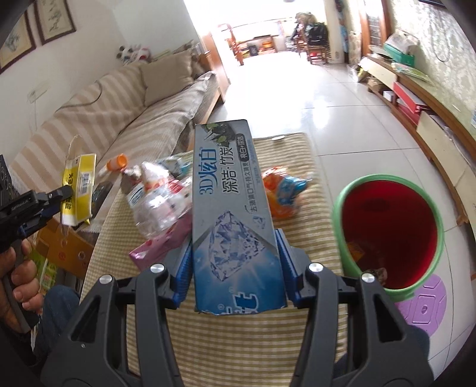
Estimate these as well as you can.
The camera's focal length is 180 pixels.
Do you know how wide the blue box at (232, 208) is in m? 0.047
